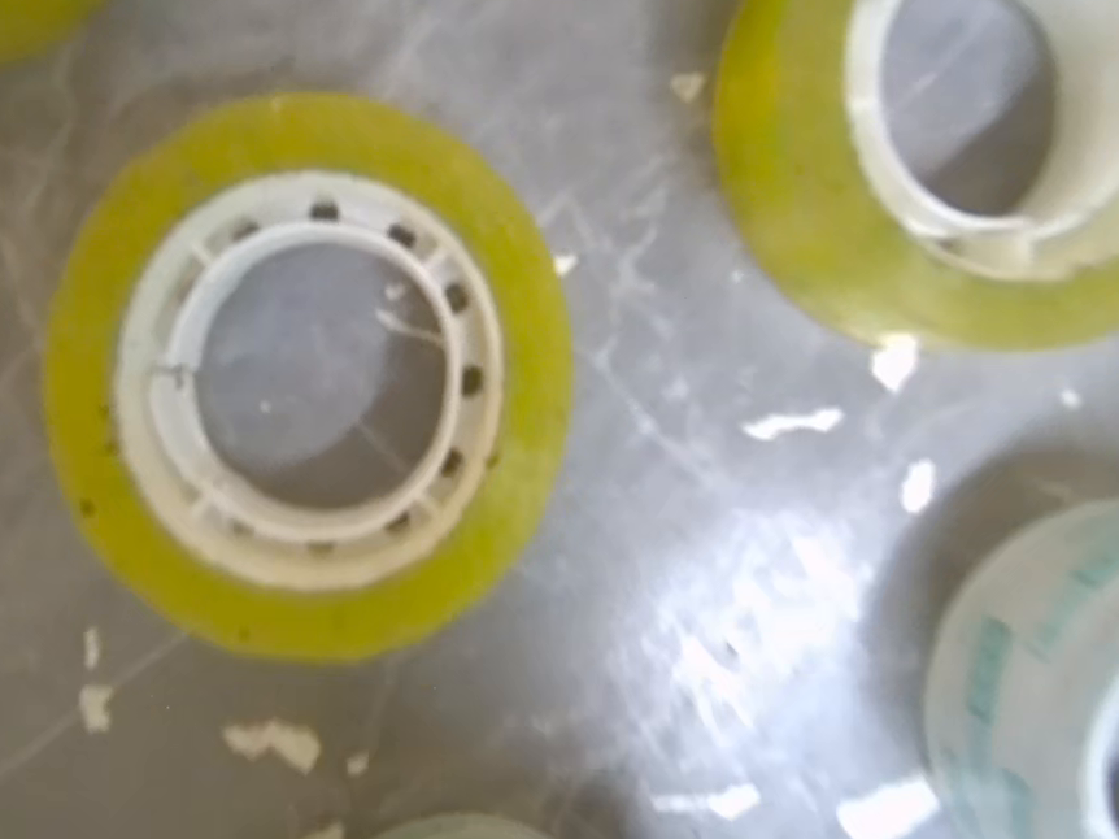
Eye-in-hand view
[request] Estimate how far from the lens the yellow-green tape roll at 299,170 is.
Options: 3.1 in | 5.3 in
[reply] 3.1 in
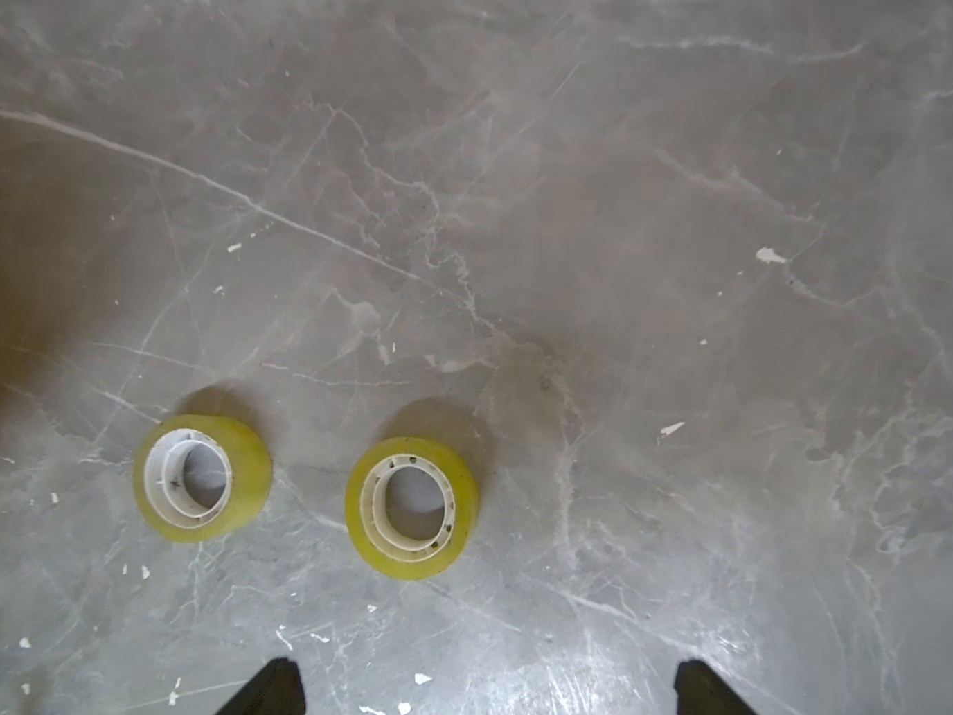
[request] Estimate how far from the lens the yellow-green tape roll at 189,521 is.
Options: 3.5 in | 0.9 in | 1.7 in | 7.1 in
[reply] 7.1 in
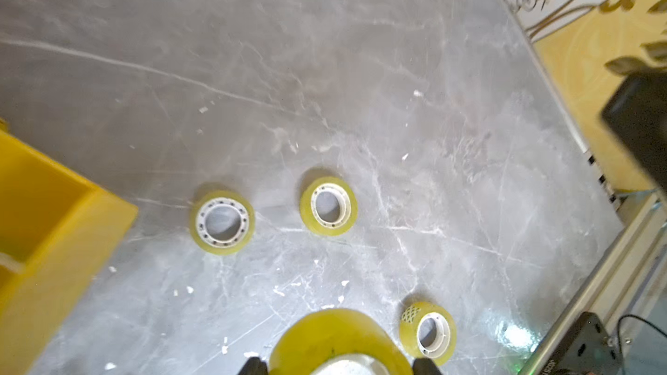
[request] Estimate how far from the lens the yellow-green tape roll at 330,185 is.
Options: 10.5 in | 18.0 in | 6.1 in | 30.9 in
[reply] 10.5 in
